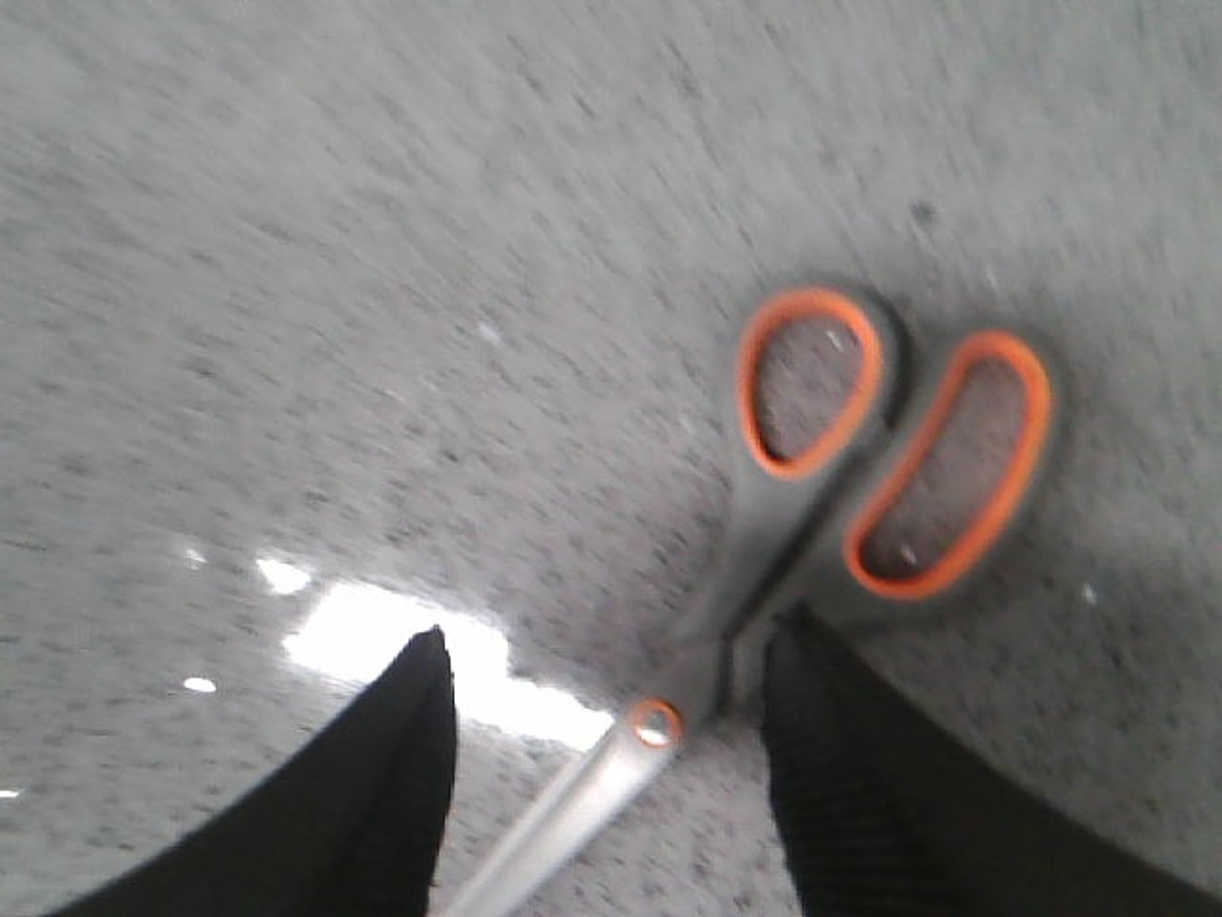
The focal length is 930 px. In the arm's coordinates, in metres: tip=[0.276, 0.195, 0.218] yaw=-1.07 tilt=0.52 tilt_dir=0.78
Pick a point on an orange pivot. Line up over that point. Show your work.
Orange pivot: at (653, 723)
Spot straight below the gripper: (690, 632)
Error right in the picture ≈ -0.009 m
Error up in the picture ≈ -0.018 m
Picture right, in the arm's axes = (cos(yaw), sin(yaw)) = (cos(-1.07), sin(-1.07)) = (0.480, -0.877)
Picture up, in the arm's axes = (-sin(yaw), cos(yaw)) = (0.877, 0.480)
Move = error right * picture right + error up * picture up = -0.009 * (0.480, -0.877) + (-0.018) * (0.877, 0.480) = (-0.020, -0.001) m
Goal = tip + move = (0.276, 0.195) + (-0.020, -0.001) = (0.256, 0.194) m
Distance to move = sqrt((-0.020)^2 + (-0.001)^2) = 0.02002 m
Lined up before moving (within 0.02 m)? 0.02002 >= 0.02, so no
